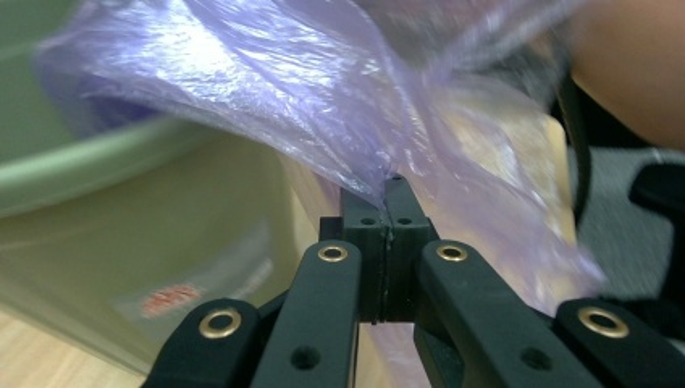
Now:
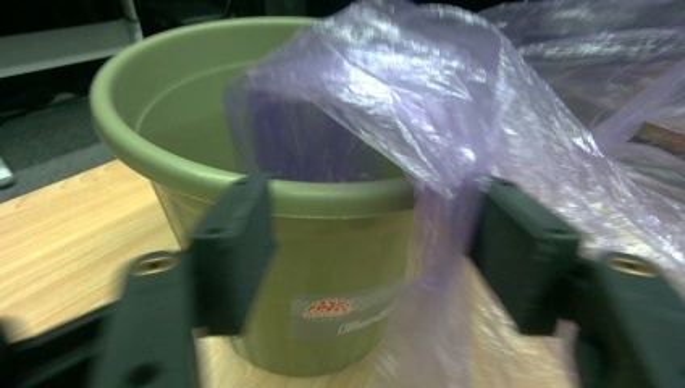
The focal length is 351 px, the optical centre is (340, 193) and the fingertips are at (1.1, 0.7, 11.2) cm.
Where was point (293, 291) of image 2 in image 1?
[107, 297]
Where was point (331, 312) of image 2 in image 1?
[178, 303]
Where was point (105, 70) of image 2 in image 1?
out of view
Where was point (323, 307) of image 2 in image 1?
[162, 302]
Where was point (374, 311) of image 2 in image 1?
[235, 284]
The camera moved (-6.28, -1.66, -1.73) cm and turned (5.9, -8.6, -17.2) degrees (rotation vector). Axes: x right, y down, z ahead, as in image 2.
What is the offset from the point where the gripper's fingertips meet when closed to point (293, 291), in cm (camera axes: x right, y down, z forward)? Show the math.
Match in image 1: (107, 297)
Lens distortion: small
Corrected for the turn = (107, 297) rotated by (-5.9, 8.6, 17.2) degrees = (148, 264)
Shift in x = 148 - 293 = -145 px
Pixels from centre = 148 - 340 = -192 px
Depth = (focal length * move right - pixels from centre * move ahead) / shift = (351 * (-6.28) - (-192) * (-1.73)) / (-145) = (-2204.28 - 332.16) / (-145) = -2536.44 / (-145) = 17.5 cm
Right of the camera = (x - centre x) * depth / focal length = (293 - 340) * 17.5 / 351 = -2.3 cm
Down from the camera = (y - centre y) * depth / focal length = (291 - 193) * 17.5 / 351 = 4.9 cm
Offset = (right, down, depth) - fingertips = (-2.3, 4.9, 17.5) - (1.1, 0.7, 11.2) = (-3.4, 4.2, 6.3) cm
Between the fingers? no
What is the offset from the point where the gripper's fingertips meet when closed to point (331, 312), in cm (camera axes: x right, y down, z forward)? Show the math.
Match in image 1: (178, 303)
Lens distortion: small
Corrected for the turn = (178, 303) rotated by (-5.9, 8.6, 17.2) degrees = (205, 291)
Shift in x = 205 - 331 = -126 px
Pixels from centre = 205 - 340 = -135 px
Depth = (focal length * move right - pixels from centre * move ahead) / shift = (351 * (-6.28) - (-135) * (-1.73)) / (-126) = (-2204.28 - 233.55) / (-126) = -2437.83 / (-126) = 19.3 cm
Right of the camera = (x - centre x) * depth / focal length = (331 - 340) * 19.3 / 351 = -0.5 cm
Down from the camera = (y - centre y) * depth / focal length = (312 - 193) * 19.3 / 351 = 6.5 cm
Offset = (right, down, depth) - fingertips = (-0.5, 6.5, 19.3) - (1.1, 0.7, 11.2) = (-1.6, 5.8, 8.1) cm
Between the fingers? no
